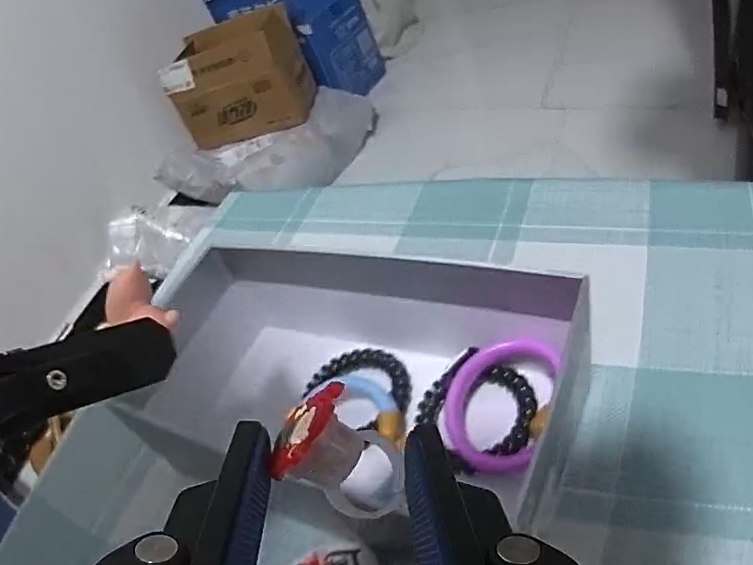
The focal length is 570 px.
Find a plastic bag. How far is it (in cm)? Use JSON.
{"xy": [307, 155], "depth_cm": 110.2}
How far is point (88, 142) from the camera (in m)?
1.039
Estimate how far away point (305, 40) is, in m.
1.203
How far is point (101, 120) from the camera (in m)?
1.057
